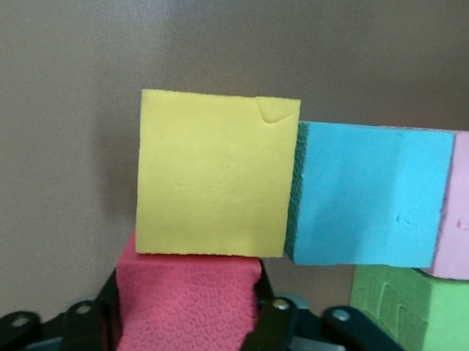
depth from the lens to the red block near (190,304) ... 13 centimetres
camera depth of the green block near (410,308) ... 15 centimetres
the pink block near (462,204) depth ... 13 centimetres
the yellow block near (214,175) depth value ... 12 centimetres
